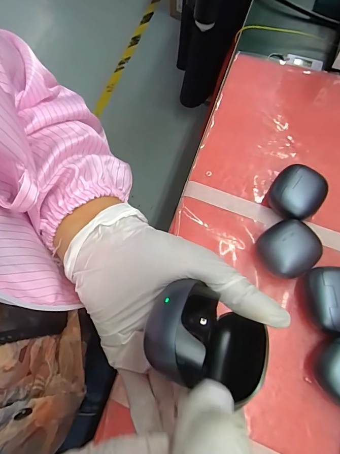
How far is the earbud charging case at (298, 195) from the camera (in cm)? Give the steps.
Opposite edges: (315, 170), (281, 217)
Real span ≈ 5.9 cm
Span in pixels = √((315 - 281)² + (217 - 170)²) = 58 px
Focal length ≈ 310 px
Distance from the camera = focal length · real span / span in pixels = 310 · 5.9 / 58 = 31.5 cm
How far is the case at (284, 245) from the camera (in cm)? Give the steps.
Opposite edges: (264, 266), (315, 233)
Real span ≈ 5.6 cm
Span in pixels = √((315 - 264)² + (266 - 233)²) = 61 px
Distance from the camera = focal length · real span / span in pixels = 310 · 5.6 / 61 = 28.5 cm
